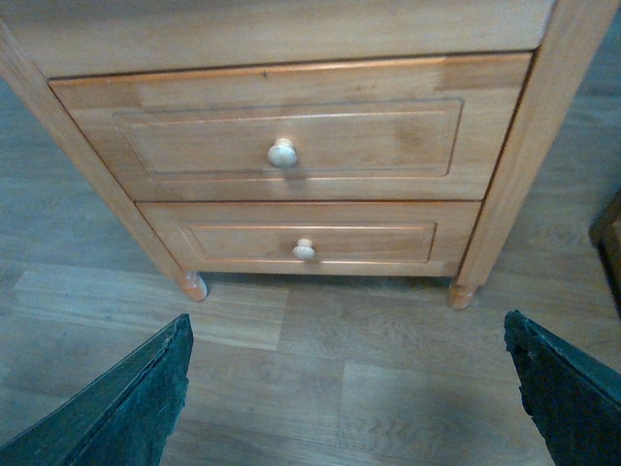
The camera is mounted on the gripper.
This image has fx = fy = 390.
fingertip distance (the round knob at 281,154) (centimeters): 25.0
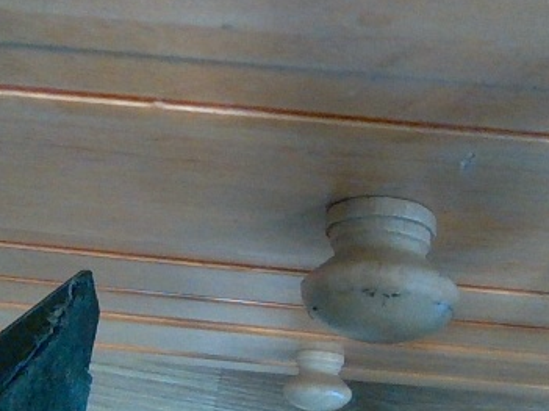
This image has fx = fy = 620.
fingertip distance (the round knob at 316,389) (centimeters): 15.2
